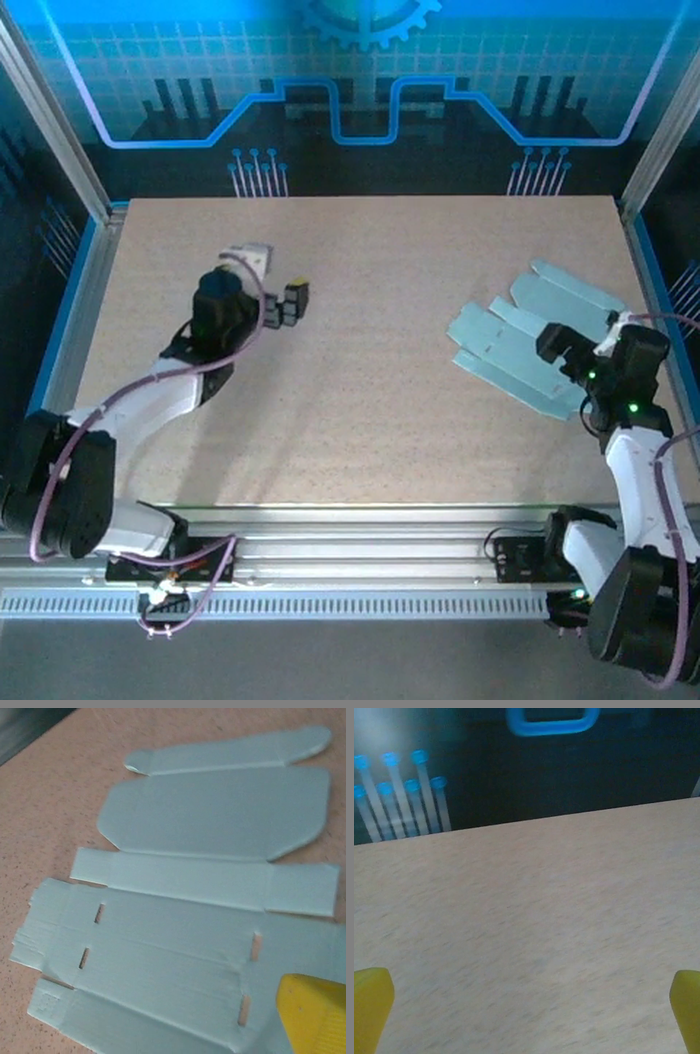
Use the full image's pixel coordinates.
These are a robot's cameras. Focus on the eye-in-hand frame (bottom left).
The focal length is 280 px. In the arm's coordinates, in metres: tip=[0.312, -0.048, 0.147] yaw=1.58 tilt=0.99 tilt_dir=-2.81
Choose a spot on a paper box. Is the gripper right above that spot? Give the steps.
Paper box: at (174, 931)
Going straight down, the gripper lands at: (220, 1006)
Gap right in the image: about -0.029 m
Gap up in the image: about 0.060 m
Image right, in the arm's axes = (cos(yaw), sin(yaw)) = (cos(1.58), sin(1.58)) = (-0.009, 1.000)
Image up, in the arm's axes = (-sin(yaw), cos(yaw)) = (-1.000, -0.009)
Move = gap right * image right + gap up * image up = -0.029 * (-0.009, 1.000) + 0.060 * (-1.000, -0.009) = (-0.060, -0.030) m
Target = tip + move = (0.312, -0.048) + (-0.060, -0.030) = (0.252, -0.078) m
Length of the move = sqrt((-0.060)^2 + (-0.030)^2) = 0.067 m
Lined up (within 0.02 m)? 0.067 >= 0.02, so no
